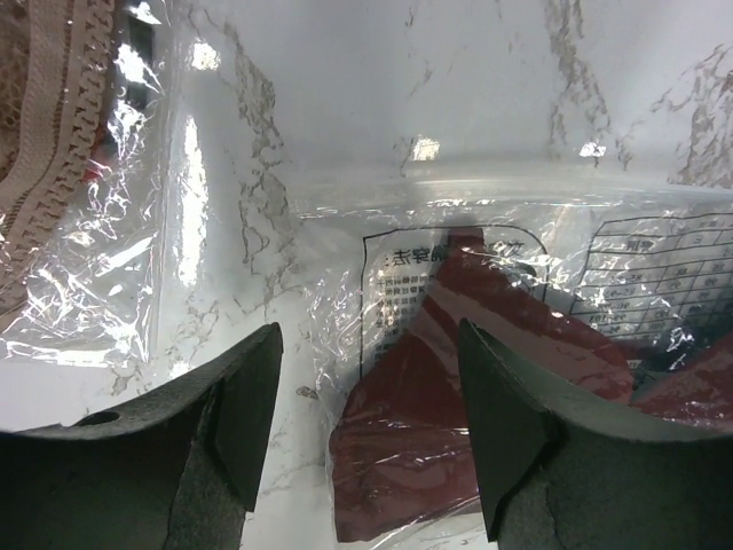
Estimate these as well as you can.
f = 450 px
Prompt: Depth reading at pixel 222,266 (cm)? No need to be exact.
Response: 15cm

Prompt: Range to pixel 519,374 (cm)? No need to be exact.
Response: 10cm

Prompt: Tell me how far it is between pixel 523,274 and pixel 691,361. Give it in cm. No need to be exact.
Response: 10cm

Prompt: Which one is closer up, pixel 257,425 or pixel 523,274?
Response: pixel 257,425

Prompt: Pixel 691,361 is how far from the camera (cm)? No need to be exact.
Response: 21cm

